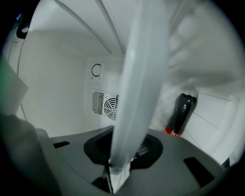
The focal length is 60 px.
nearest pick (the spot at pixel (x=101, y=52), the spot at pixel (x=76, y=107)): the spot at pixel (x=101, y=52)
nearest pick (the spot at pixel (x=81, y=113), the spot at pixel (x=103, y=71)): the spot at pixel (x=103, y=71)
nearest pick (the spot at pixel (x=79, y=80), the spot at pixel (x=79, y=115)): the spot at pixel (x=79, y=80)
